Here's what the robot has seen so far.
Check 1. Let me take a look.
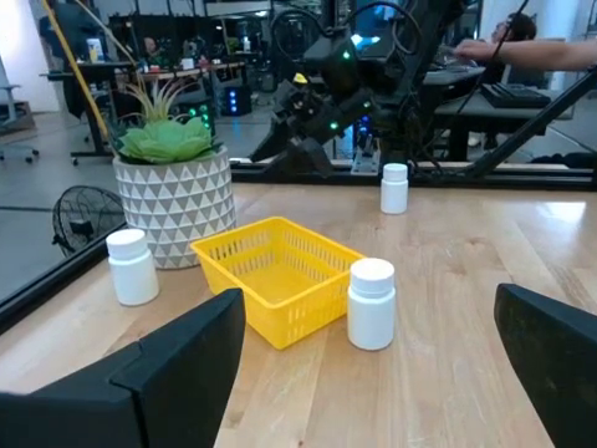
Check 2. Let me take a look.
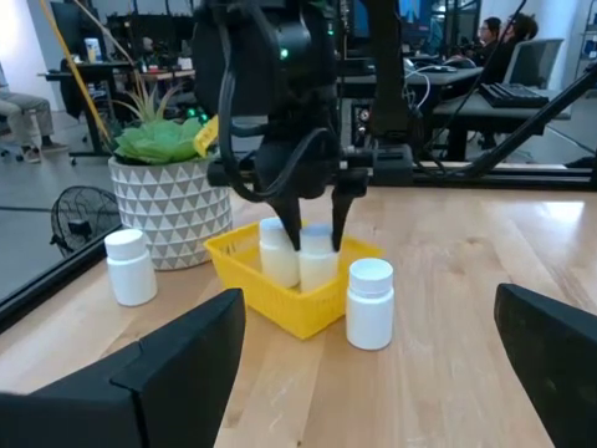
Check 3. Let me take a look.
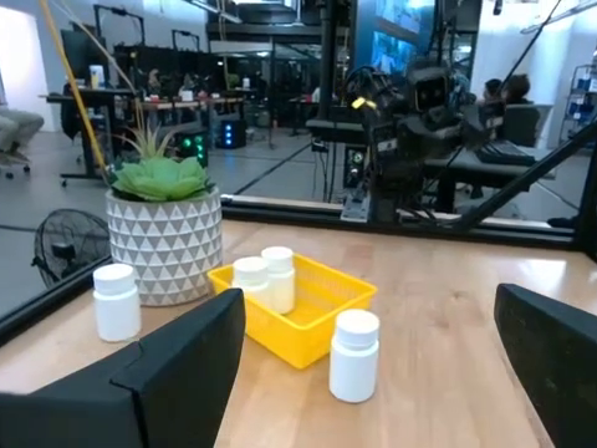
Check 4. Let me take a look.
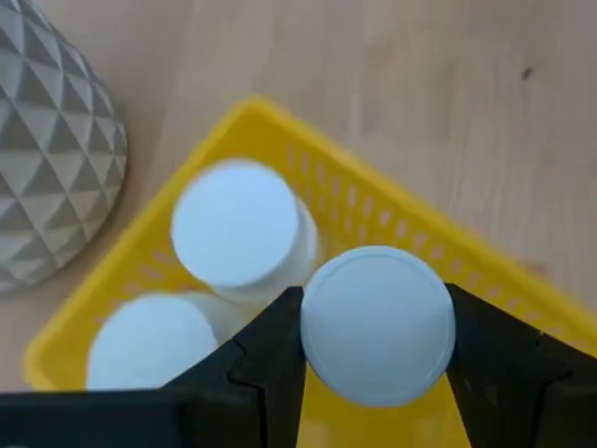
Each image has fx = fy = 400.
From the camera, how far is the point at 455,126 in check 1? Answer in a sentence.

That's 116.7 cm.

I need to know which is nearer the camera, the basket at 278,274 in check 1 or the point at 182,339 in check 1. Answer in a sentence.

The point at 182,339 in check 1 sits closer.

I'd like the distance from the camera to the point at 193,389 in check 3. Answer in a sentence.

It's about 7.7 cm away.

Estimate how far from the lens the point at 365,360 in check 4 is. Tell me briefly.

Somewhere near 8.6 cm.

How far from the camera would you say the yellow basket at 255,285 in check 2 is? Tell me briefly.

Approximately 37.9 cm.

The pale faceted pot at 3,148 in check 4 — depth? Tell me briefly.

Somewhere near 13.2 cm.

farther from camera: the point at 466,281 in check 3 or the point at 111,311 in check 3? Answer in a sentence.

The more distant is the point at 466,281 in check 3.

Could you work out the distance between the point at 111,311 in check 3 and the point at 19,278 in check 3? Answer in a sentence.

The distance is about 232.8 cm.

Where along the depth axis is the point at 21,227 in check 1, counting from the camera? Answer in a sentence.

The point at 21,227 in check 1 sits about 278.5 cm away.

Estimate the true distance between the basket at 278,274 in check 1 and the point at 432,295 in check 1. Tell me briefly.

Roughly 17.1 cm.

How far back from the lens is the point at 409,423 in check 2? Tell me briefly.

Looks like 26.7 cm.

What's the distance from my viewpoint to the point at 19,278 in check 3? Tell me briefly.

Looks like 230.1 cm.

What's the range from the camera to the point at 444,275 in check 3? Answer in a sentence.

It's 58.4 cm away.

